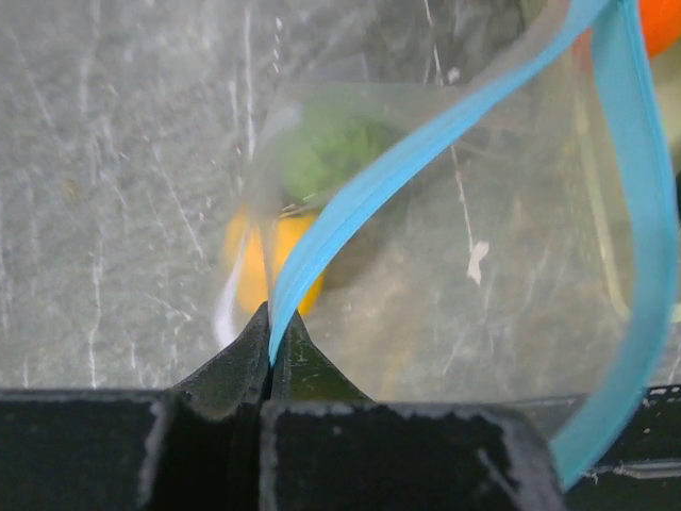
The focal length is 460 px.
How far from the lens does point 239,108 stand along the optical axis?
343 mm

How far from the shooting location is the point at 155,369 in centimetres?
41.5

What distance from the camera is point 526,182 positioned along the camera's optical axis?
334mm

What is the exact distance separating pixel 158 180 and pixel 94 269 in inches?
4.25

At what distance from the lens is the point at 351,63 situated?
1.072 ft

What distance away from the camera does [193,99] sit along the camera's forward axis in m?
0.346

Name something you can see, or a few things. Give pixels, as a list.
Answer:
- zipper (403,160)

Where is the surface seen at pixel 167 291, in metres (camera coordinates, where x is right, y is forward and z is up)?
(-0.153, 0.392, -0.031)

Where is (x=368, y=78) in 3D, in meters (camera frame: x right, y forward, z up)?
(0.019, 0.328, 0.125)

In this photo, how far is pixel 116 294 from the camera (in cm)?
39.9

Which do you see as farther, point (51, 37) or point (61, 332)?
point (61, 332)

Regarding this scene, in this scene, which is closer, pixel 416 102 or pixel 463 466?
pixel 463 466

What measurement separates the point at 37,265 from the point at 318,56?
1.032 ft

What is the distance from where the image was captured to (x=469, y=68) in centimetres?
31.9

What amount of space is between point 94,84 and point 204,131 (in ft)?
0.329

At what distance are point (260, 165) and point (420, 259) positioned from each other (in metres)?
0.143

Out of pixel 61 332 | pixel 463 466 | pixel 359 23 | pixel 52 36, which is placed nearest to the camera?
pixel 463 466

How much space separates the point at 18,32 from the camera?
348mm
